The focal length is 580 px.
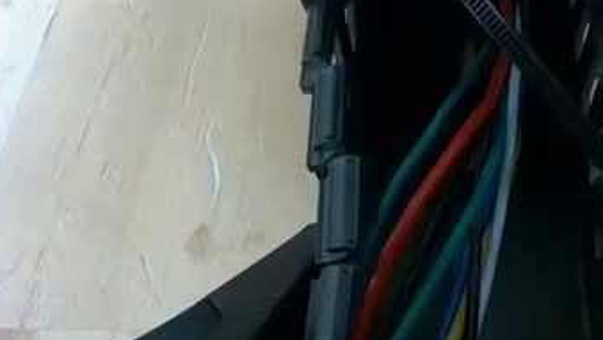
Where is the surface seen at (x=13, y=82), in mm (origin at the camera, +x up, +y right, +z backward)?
(21, -69, -154)

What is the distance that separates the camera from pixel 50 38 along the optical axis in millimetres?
159

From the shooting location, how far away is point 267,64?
144 millimetres

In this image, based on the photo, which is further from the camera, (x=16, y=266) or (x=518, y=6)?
(x=16, y=266)

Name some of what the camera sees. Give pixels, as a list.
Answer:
- cables (452, 250)

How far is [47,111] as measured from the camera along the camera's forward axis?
149 millimetres

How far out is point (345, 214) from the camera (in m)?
0.078

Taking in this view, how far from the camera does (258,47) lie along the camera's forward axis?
0.147 metres

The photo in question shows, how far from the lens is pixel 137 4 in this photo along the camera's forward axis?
159mm

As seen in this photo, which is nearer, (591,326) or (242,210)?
(591,326)

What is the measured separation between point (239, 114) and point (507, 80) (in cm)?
6.9

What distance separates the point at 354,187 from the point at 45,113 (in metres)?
0.096

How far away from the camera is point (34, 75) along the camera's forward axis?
15.4 cm

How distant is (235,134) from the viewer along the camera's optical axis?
13.8 cm

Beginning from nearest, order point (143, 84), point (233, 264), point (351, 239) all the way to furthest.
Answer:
point (351, 239) → point (233, 264) → point (143, 84)

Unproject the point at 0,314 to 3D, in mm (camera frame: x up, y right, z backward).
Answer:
(-29, -59, -130)

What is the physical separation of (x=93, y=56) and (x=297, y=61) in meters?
0.051
